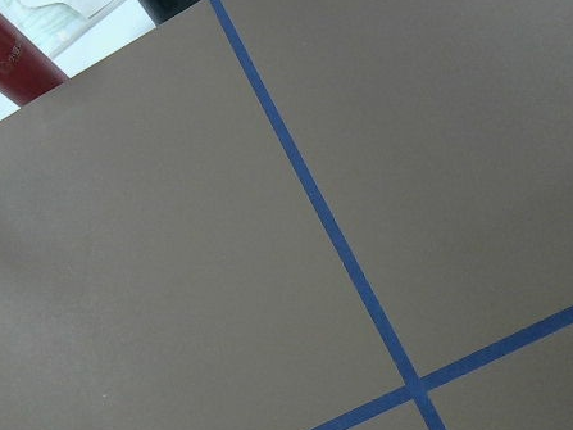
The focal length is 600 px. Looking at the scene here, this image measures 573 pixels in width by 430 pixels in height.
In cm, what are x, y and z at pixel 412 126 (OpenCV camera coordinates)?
(9.7, -6.8, 47.0)

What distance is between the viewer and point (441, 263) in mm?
427

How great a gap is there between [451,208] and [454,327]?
87 mm

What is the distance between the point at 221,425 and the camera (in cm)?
42.7

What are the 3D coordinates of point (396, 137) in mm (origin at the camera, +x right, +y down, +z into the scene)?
(85, -60, 470)

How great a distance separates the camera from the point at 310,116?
49.6 cm

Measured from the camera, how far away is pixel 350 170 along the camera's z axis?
470 millimetres

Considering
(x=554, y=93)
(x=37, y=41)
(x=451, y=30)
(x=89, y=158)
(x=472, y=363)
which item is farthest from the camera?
(x=37, y=41)

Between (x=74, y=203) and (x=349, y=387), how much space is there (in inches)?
11.44

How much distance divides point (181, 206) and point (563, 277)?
292 mm

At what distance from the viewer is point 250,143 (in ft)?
1.648

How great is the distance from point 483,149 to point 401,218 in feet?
0.258

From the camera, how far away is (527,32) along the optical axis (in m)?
0.472

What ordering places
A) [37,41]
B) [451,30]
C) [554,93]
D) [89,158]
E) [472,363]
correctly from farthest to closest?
1. [37,41]
2. [89,158]
3. [451,30]
4. [554,93]
5. [472,363]

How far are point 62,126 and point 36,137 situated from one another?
29 mm

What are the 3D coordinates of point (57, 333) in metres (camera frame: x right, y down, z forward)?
(-0.192, 0.099, 0.488)

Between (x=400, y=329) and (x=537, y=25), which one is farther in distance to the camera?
(x=537, y=25)

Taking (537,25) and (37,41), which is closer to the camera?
(537,25)

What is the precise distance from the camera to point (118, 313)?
0.479m

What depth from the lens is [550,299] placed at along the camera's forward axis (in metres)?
0.400

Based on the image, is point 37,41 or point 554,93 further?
point 37,41

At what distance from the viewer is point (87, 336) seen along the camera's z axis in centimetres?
47.9

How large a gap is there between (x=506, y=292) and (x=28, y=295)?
0.386 meters
